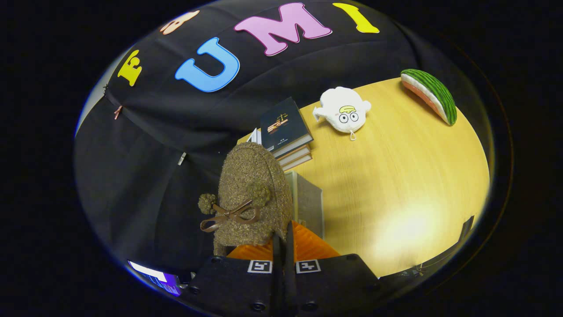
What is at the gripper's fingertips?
A fuzzy brown object with a bow
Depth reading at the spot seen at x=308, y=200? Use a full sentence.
The depth of the spot seen at x=308, y=200 is 29.6 centimeters.
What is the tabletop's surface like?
Light, yellowish wood
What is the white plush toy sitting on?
The wooden table
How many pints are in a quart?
Two pints
